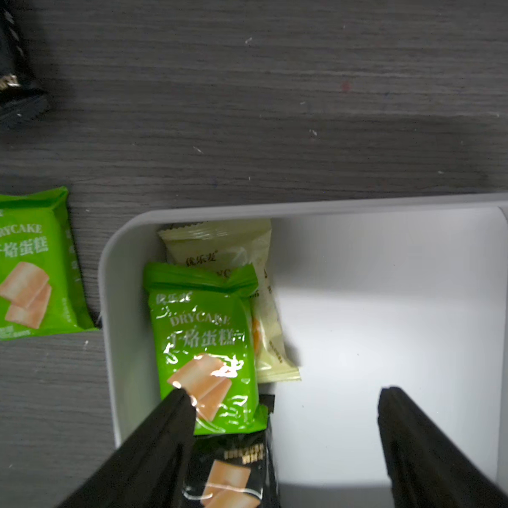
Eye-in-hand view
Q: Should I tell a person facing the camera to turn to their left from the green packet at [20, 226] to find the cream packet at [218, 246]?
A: yes
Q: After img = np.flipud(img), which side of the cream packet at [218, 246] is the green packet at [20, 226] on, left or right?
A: left
